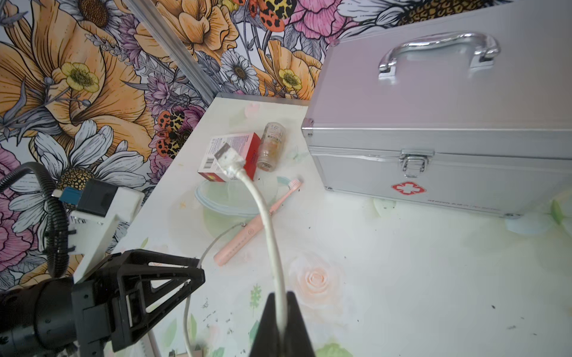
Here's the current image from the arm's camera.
<question>Depth ordering question: pixel x=72, y=292 in front of pixel x=100, y=75 relative to the camera? Answer yes or no.</question>
<answer>Yes.</answer>
<question>Work out which of pixel x=409, y=131 and pixel x=209, y=117 is closer to the camera.</question>
<answer>pixel x=409, y=131</answer>
<question>the camera and pixel x=317, y=300 less than 0.5 m apart? Answer yes or no.</question>
<answer>Yes.</answer>
<question>Where along the depth axis is pixel x=207, y=133, counting from the camera? Answer in m.</question>
<answer>0.629</answer>
<question>How far away does pixel x=256, y=323 sit from the point where this was shot? Answer in m.</question>
<answer>0.336</answer>
